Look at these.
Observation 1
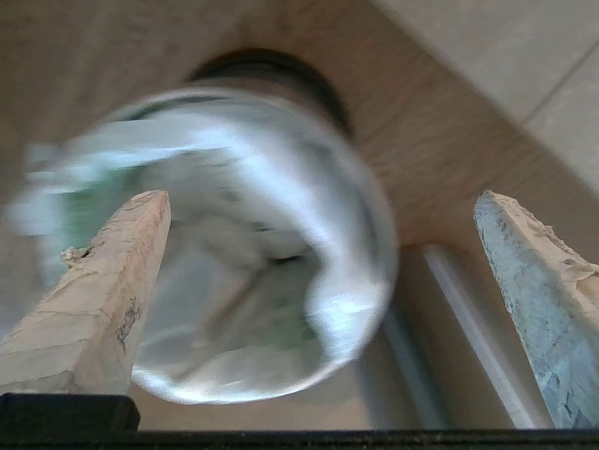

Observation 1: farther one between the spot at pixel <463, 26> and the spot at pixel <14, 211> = The spot at pixel <14, 211>.
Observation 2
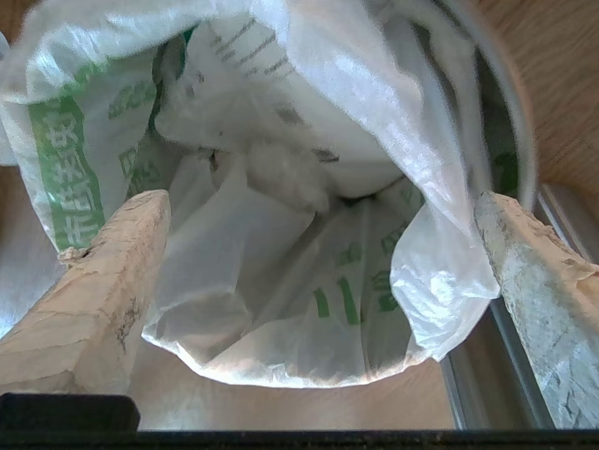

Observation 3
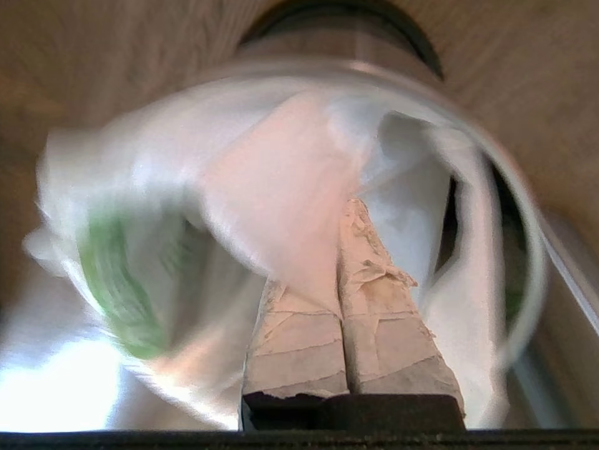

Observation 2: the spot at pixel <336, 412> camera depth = 731 mm.
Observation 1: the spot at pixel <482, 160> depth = 542 mm.
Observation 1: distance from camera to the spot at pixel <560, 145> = 546 mm.
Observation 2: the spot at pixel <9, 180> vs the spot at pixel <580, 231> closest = The spot at pixel <580, 231>.
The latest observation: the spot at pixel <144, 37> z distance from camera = 426 mm.
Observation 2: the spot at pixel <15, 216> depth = 617 mm.
